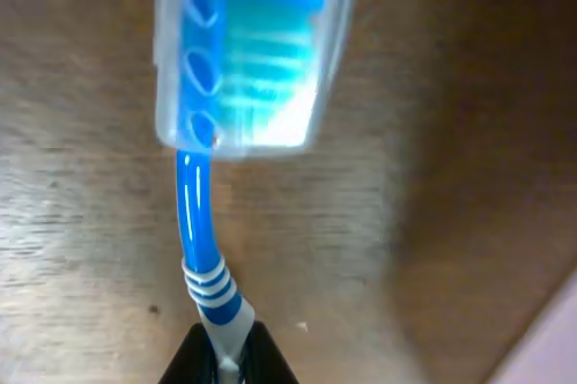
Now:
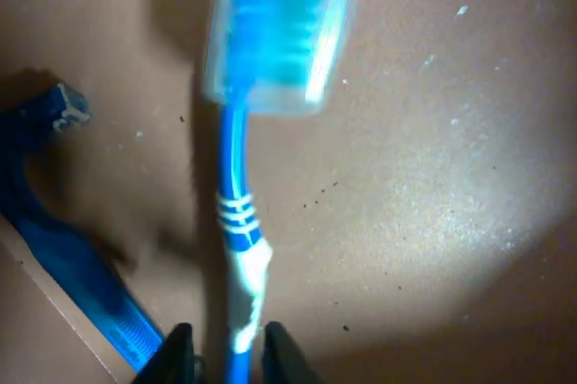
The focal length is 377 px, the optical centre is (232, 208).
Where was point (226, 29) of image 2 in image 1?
moved
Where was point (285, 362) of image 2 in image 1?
on the gripper
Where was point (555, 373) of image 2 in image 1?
out of view
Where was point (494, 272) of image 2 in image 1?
out of view
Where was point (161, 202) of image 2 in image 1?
out of view
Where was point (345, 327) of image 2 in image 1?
out of view
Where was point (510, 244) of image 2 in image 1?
out of view
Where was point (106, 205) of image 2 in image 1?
out of view
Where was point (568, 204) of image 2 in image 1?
out of view
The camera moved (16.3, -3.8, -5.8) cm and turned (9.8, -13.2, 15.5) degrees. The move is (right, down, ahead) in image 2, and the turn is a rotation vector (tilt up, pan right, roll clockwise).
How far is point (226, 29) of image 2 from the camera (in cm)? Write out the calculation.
In image 1: it moved, so can't triangulate
Estimated depth ≈ 7.3 cm
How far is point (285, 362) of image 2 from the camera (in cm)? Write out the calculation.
In image 1: it moves with the camera, so can't triangulate
Estimated depth ≈ 7.1 cm
